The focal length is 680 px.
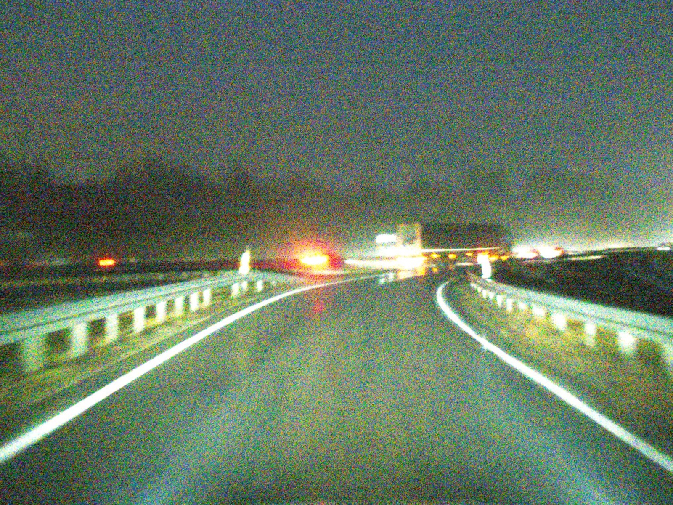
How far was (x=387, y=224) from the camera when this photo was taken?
63.0m

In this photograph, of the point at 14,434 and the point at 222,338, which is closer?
the point at 14,434

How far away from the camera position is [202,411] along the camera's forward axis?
637 centimetres

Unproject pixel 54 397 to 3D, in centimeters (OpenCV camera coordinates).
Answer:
(-286, 140, 697)

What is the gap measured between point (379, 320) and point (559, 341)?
5.09 meters

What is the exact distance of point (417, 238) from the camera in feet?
203

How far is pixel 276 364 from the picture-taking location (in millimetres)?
8954

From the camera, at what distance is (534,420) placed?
244 inches

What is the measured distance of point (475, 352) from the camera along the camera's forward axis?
33.9 ft

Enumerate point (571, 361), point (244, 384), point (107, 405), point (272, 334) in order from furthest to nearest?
point (272, 334), point (571, 361), point (244, 384), point (107, 405)

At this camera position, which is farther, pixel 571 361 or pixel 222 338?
pixel 222 338

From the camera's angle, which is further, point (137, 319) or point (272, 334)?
point (137, 319)

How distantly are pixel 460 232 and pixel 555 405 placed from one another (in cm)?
6114

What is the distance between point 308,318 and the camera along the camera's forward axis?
14226mm

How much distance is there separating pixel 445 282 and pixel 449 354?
66.1 feet

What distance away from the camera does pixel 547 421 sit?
5.98 m

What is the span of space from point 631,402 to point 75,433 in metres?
5.29

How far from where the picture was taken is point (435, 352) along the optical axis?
404 inches

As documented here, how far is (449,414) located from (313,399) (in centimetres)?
141

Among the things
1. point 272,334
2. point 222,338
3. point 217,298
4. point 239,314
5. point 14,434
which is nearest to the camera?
point 14,434

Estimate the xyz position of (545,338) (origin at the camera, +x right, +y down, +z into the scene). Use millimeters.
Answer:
(3503, 1377, 11294)

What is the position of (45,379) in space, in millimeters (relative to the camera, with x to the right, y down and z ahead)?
(-3257, 1351, 7689)

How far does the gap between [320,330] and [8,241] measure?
5218 cm
